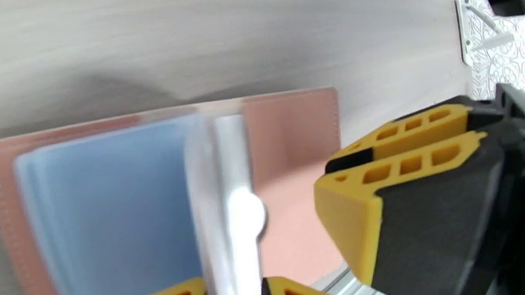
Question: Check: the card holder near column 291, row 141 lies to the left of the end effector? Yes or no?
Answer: no

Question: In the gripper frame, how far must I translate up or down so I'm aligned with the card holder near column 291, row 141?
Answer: up 1.5 cm

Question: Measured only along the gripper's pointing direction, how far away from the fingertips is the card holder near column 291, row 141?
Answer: 7.0 cm

